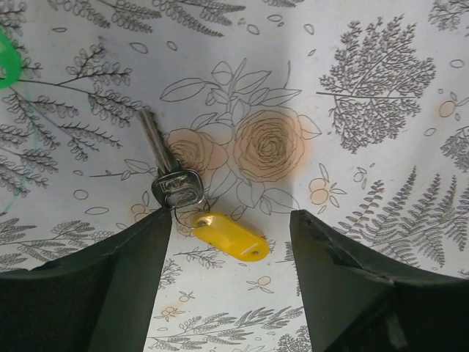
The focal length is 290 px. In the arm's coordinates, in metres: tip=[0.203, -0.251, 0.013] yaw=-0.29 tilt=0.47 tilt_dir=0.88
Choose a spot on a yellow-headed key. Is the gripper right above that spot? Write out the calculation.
Yellow-headed key: at (222, 232)
Going straight down, the gripper lands at: (226, 208)
Error right in the image ≈ -0.004 m
Error up in the image ≈ -0.013 m
Image right, in the arm's axes = (cos(yaw), sin(yaw)) = (cos(-0.29), sin(-0.29)) = (0.958, -0.286)
Image up, in the arm's axes = (-sin(yaw), cos(yaw)) = (0.286, 0.958)
Move = error right × image right + error up × image up = -0.004 × (0.958, -0.286) + (-0.013) × (0.286, 0.958) = (-0.008, -0.011) m
New position = tip + move = (0.203, -0.251) + (-0.008, -0.011) = (0.195, -0.262) m
Length of the move = √((-0.008)² + (-0.011)²) = 0.014 m
Lined up (within 0.02 m)? 0.014 < 0.02, so yes
